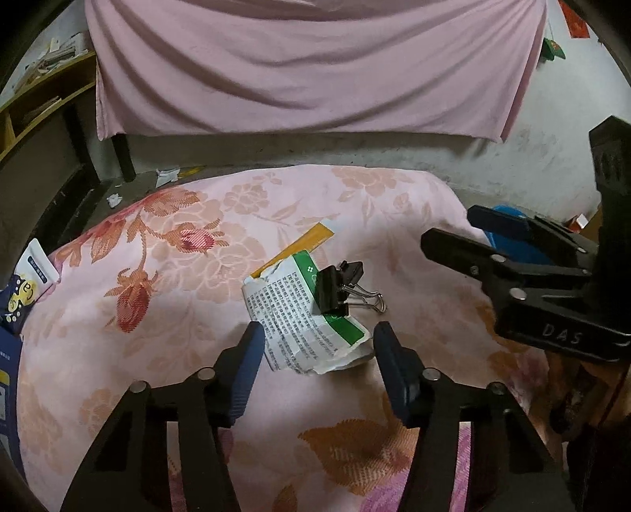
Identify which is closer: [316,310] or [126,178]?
[316,310]

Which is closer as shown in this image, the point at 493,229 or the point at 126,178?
the point at 493,229

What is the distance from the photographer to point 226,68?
55.4 centimetres

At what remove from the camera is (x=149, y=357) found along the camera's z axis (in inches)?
3.68

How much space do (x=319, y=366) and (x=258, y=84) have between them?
2.828 ft

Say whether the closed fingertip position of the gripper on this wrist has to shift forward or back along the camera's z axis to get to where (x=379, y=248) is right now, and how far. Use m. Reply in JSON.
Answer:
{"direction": "forward", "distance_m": 0.037}

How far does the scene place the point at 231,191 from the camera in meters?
0.170

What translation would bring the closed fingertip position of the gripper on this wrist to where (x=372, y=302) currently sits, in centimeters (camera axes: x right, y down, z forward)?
(3.4, -1.2, 1.2)

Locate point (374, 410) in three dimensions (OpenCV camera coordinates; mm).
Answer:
(27, 67, 95)

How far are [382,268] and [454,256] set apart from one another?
57 millimetres

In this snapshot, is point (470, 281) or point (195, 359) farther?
point (470, 281)

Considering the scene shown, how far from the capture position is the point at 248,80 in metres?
0.608

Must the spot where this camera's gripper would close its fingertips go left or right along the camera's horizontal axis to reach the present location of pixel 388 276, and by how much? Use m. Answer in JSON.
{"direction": "right", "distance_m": 0.048}

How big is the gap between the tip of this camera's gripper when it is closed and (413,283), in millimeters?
73

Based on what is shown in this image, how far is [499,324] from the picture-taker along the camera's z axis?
7.1 cm

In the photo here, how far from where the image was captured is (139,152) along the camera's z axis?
0.812 meters

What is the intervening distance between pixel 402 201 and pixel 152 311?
0.658ft

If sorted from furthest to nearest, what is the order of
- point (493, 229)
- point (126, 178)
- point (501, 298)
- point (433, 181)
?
point (126, 178)
point (433, 181)
point (493, 229)
point (501, 298)

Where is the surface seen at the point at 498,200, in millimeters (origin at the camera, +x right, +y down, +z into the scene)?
(1179, -420, 1199)

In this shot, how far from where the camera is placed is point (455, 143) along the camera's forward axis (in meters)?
0.931

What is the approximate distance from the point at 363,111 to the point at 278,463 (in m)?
0.951

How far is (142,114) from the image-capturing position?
1.905 feet

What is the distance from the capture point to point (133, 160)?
83.6 cm

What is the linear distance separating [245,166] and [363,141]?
54.0 cm

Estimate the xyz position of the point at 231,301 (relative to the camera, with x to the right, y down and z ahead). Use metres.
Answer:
(-0.047, 0.020, 0.127)

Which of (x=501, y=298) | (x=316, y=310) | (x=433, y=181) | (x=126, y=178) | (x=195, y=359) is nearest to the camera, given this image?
(x=501, y=298)

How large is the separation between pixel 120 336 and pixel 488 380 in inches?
8.39
